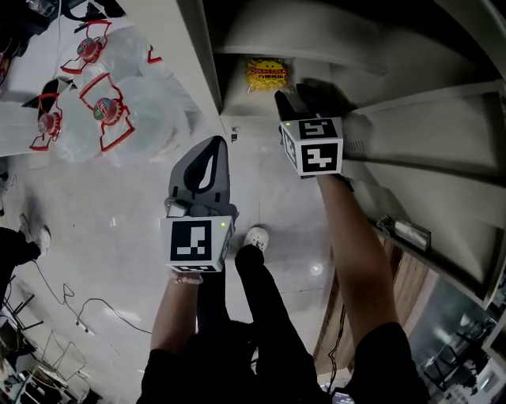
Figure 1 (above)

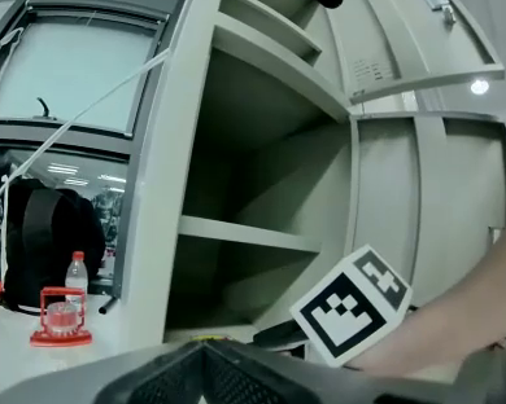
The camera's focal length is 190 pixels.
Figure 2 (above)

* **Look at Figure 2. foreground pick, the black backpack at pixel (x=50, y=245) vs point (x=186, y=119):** Point (x=186, y=119)
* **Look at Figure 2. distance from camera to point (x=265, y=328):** 37.1 cm
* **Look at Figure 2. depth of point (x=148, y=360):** 5.8 cm
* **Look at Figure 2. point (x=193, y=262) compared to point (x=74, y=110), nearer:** Point (x=193, y=262)
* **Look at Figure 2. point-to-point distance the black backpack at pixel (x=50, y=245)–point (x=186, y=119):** 47.9 cm
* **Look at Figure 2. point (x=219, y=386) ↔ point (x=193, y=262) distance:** 50.7 cm
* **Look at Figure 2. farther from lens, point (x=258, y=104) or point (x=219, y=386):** Point (x=258, y=104)
